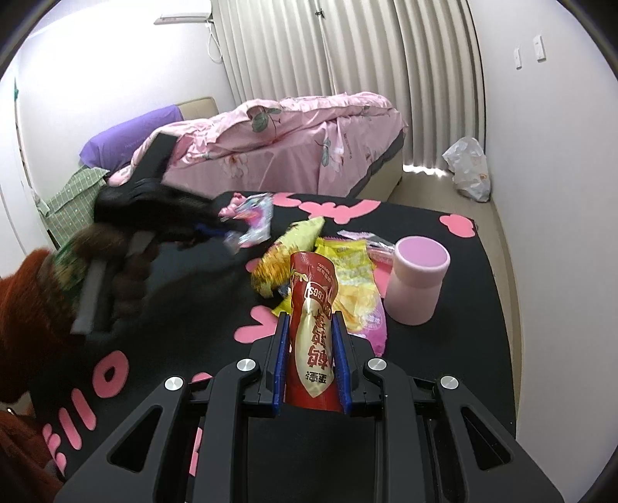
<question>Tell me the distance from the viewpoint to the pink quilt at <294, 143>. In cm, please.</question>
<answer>About 53.7 cm</answer>
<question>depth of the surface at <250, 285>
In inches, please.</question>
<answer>About 10.4 in</answer>
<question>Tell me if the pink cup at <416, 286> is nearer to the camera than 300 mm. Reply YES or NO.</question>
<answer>YES</answer>
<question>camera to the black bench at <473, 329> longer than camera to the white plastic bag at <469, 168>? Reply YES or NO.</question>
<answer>NO</answer>
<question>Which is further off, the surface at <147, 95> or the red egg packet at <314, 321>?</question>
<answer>The surface at <147, 95></answer>
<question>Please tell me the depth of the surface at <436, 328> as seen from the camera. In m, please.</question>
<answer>About 0.192 m</answer>
